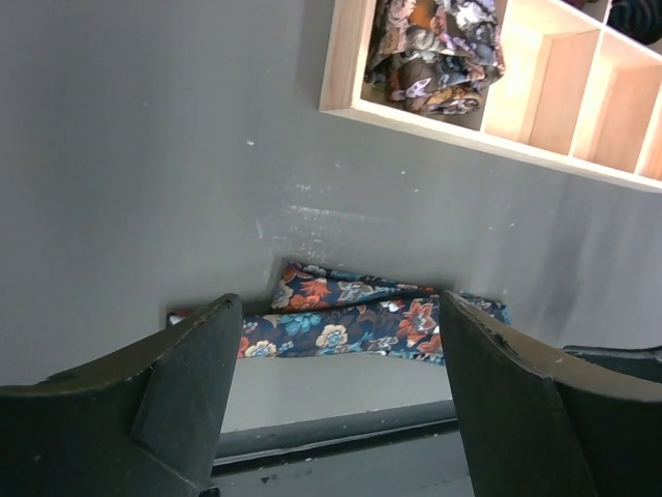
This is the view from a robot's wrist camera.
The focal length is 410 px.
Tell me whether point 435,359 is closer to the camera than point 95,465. No.
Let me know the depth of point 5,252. The depth is 23.2 cm.
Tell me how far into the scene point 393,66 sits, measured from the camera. Point 393,66 sits about 26.9 cm away.
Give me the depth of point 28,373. I'd estimate 25.2 cm.
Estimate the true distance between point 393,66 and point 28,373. Straight line: 30.7 cm.
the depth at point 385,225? 34.3 cm.
